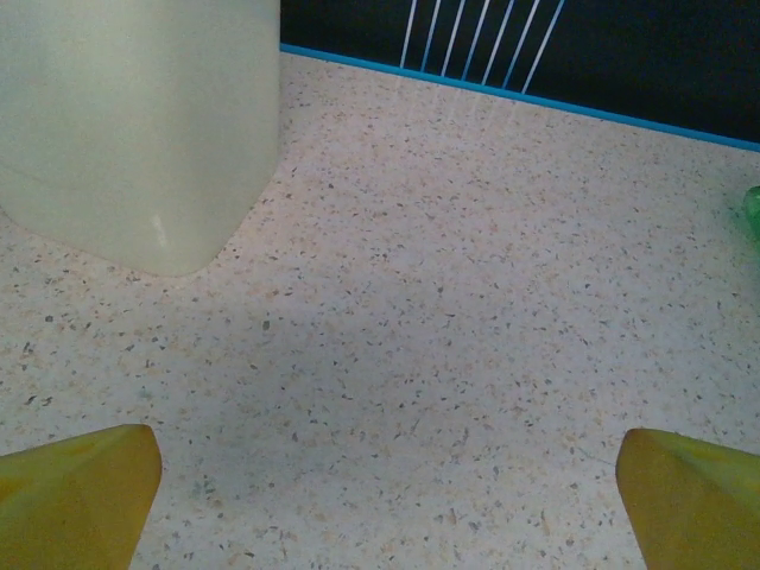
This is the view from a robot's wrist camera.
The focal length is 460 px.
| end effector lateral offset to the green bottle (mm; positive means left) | -249 |
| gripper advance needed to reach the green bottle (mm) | 243 |
